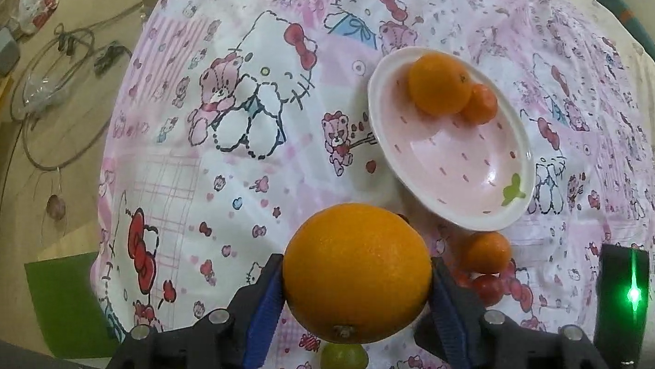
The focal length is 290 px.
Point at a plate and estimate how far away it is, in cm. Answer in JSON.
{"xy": [473, 174], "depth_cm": 26.7}
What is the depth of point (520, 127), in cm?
28.4
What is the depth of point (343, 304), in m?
0.088
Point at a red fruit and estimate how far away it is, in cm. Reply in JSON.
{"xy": [488, 287], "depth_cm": 21.2}
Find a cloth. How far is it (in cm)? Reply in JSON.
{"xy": [267, 32], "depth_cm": 20.6}
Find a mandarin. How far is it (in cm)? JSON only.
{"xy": [355, 266], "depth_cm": 9.0}
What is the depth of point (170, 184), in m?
0.168
